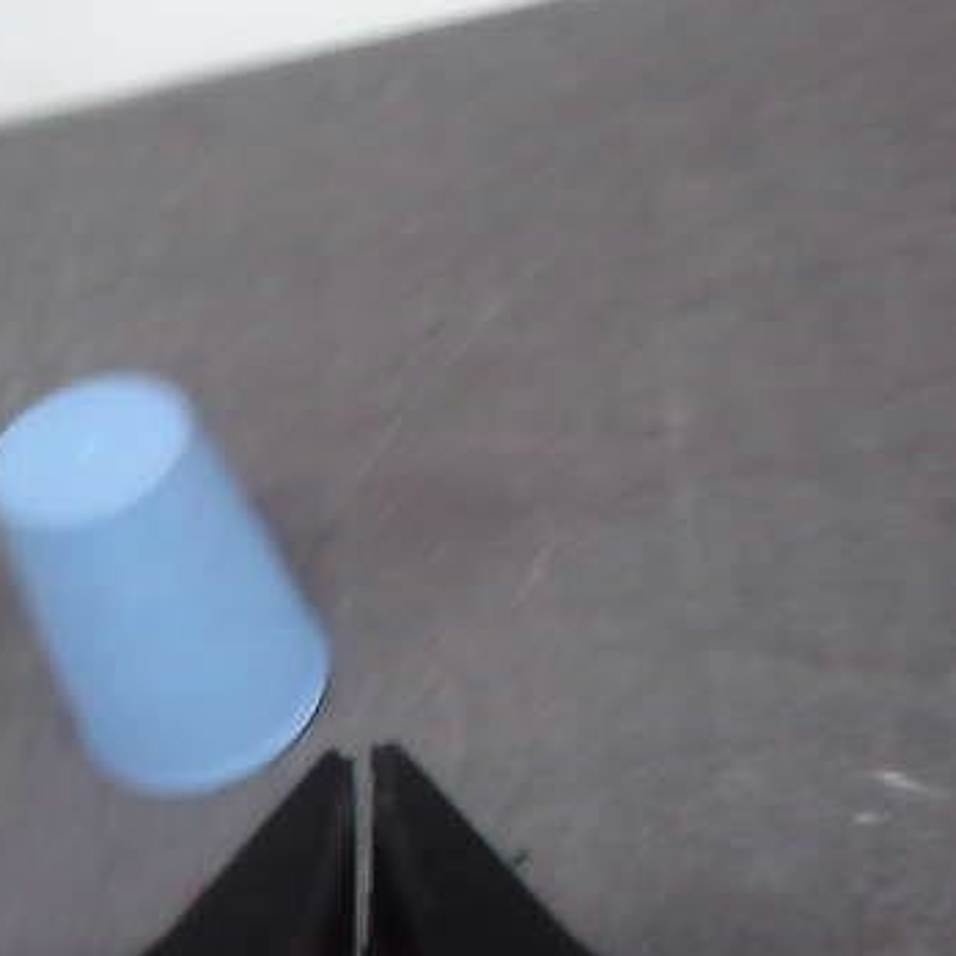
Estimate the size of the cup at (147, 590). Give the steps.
True size: about 12.6 cm
Edges: (39, 401), (250, 770)
Size in the image = sqrt((250 - 39)^2 + (770 - 401)^2) = 425 px
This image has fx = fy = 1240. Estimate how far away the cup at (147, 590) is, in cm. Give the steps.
Depth = focal length * true size / size in the image = 1240 * 12.6 / 425 = 36.8 cm
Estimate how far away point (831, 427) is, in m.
0.431
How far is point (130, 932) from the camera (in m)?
0.347
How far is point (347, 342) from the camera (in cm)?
51.9
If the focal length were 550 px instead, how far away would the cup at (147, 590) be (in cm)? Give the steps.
Depth = focal length * true size / size in the image = 550 * 12.6 / 425 = 16.3 cm
